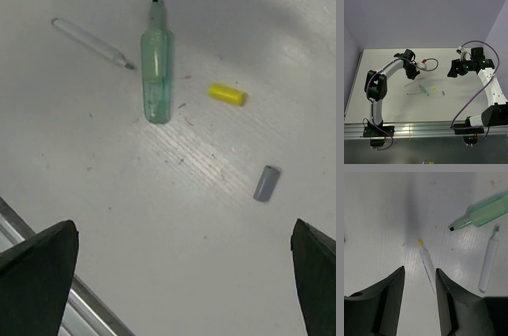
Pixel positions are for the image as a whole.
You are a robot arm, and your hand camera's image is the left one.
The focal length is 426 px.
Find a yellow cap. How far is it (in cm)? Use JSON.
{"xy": [226, 94], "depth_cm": 37.3}
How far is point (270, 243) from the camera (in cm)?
37.4
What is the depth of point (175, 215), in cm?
41.1
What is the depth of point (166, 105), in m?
0.403
